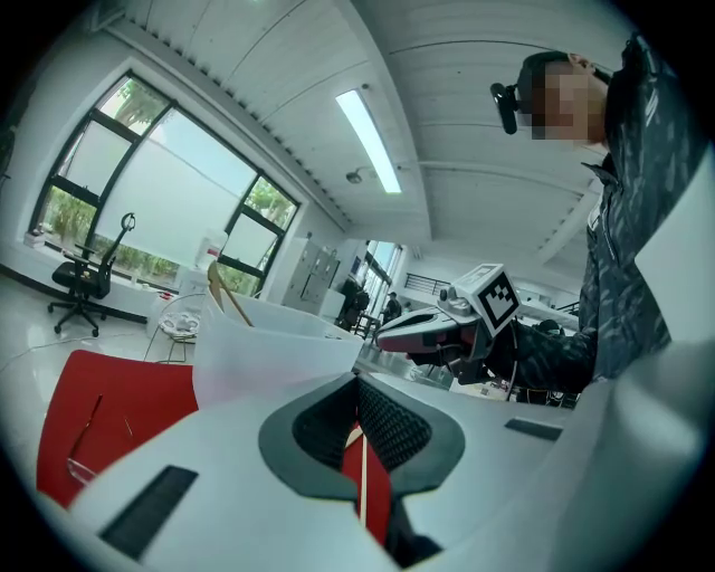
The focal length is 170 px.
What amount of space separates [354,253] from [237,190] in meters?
3.068

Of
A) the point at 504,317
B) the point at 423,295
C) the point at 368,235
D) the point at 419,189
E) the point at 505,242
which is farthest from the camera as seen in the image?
the point at 423,295

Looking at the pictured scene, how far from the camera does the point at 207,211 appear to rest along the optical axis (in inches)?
73.69

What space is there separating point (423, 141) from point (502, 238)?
2.110 metres

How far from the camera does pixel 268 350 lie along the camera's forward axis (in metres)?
0.231

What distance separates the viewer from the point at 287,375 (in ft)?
0.888

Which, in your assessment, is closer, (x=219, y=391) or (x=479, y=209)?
(x=219, y=391)

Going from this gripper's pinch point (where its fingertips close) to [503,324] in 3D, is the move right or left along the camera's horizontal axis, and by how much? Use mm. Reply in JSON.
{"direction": "right", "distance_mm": 179}

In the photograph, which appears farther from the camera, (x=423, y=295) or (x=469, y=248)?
(x=423, y=295)

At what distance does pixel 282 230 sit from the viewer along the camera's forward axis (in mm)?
2979

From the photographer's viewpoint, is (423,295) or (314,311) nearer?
(314,311)

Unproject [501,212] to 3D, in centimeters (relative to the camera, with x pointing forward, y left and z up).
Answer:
(189.4, -204.5, 107.8)

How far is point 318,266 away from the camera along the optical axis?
299.1 centimetres

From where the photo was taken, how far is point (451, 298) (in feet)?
0.781

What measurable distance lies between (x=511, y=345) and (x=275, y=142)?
3.235m

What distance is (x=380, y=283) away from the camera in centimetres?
476.3

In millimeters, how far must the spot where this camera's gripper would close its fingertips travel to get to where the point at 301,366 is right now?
233

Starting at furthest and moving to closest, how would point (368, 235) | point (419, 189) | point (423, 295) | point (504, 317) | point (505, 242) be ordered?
point (423, 295) > point (368, 235) > point (505, 242) > point (419, 189) > point (504, 317)

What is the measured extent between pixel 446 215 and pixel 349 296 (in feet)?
8.799

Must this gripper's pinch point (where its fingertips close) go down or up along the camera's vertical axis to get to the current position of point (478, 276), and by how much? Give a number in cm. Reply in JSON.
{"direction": "up", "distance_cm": 7.0}

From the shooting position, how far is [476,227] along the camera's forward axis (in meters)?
2.431

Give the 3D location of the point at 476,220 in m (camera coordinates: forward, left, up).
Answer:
(2.287, -1.884, 1.075)

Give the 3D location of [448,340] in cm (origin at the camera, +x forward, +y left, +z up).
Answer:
(20.6, -12.1, -7.0)

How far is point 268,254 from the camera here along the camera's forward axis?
2.926m

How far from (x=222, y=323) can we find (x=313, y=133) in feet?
8.662

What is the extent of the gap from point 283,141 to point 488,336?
10.354 feet

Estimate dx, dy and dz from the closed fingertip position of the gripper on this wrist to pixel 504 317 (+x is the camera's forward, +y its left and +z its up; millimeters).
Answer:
(68, -180, 15)
